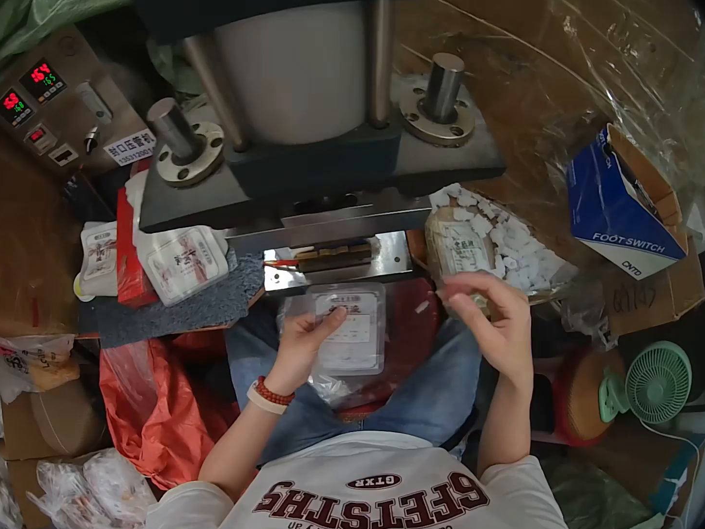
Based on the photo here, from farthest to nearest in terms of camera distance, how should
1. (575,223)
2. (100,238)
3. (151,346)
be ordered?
1. (151,346)
2. (100,238)
3. (575,223)

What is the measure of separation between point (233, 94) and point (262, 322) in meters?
0.527

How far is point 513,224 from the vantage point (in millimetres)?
424

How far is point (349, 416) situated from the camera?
1.883ft

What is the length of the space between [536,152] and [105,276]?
25.57 inches

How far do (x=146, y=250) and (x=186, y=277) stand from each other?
8.3 centimetres

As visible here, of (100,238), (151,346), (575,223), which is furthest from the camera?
(151,346)

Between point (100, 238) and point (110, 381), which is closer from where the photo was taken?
point (100, 238)

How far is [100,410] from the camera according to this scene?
64.7 centimetres

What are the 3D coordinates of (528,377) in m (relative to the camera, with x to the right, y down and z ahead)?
(0.188, 0.116, 0.259)

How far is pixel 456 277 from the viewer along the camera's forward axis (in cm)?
24.8

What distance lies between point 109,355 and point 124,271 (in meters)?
0.376

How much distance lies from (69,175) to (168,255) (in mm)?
340

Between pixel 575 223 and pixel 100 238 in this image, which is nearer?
pixel 575 223

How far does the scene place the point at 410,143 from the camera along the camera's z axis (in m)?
0.180

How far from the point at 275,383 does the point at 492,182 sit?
0.367 meters

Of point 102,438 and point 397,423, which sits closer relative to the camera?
point 397,423

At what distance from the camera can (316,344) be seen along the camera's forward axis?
14.05 inches

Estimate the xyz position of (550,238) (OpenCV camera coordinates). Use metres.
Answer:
(0.264, -0.035, 0.330)

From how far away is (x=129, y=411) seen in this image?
21.51 inches

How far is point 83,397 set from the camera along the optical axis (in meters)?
0.642

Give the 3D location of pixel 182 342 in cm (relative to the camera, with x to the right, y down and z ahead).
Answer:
(-41.5, 19.2, 63.1)

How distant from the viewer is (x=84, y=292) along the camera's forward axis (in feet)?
1.238
